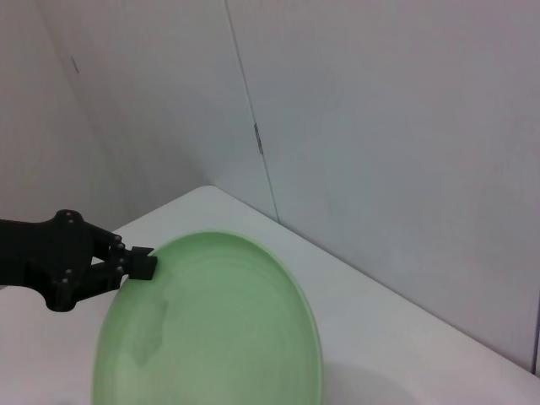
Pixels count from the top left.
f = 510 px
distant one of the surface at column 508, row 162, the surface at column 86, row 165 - The surface at column 86, row 165
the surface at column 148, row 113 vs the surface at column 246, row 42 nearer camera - The surface at column 246, row 42
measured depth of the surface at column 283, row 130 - 63.2 centimetres
